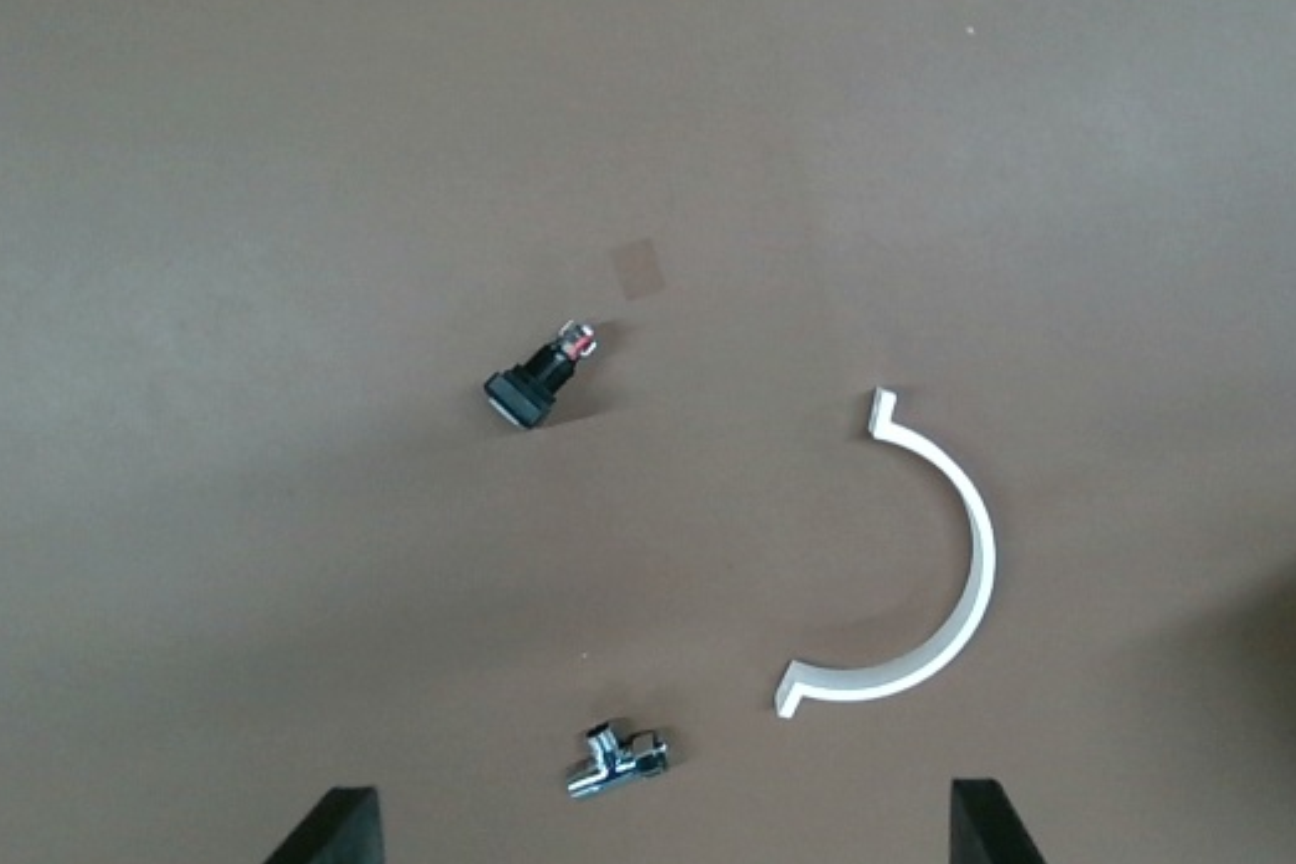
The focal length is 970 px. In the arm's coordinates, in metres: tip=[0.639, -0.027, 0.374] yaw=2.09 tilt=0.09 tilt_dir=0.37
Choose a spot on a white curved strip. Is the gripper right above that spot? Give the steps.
White curved strip: pixel (981, 569)
Spot straight below the gripper: (722, 433)
Gap right in the image ≈ 0.143 m
Gap up in the image ≈ -0.077 m
Image right, in the arm's axes = (cos(yaw), sin(yaw)) = (cos(2.09), sin(2.09)) = (-0.496, 0.868)
Image up, in the arm's axes = (-sin(yaw), cos(yaw)) = (-0.868, -0.496)
Move = gap right · image right + gap up · image up = 0.143 · (-0.496, 0.868) + (-0.077) · (-0.868, -0.496) = (-0.004, 0.162) m
New position = tip + move = (0.639, -0.027) + (-0.004, 0.162) = (0.635, 0.135) m
Length of the move = √((-0.004)² + 0.162²) = 0.162 m
Lined up (within 0.02 m)? 0.162 ≥ 0.02, so no
